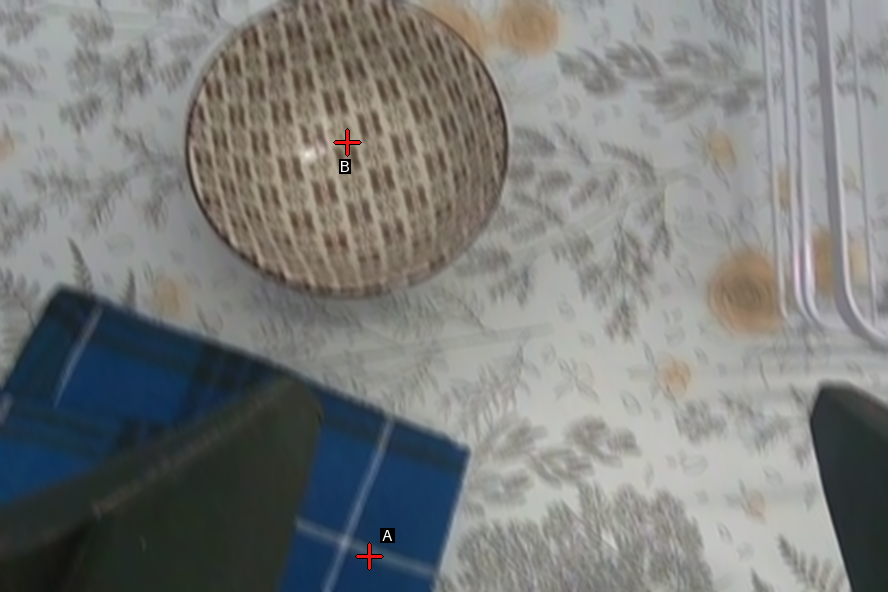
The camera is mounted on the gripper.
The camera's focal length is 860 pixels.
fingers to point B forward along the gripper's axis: 0.203 m
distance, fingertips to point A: 0.204 m
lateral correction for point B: left
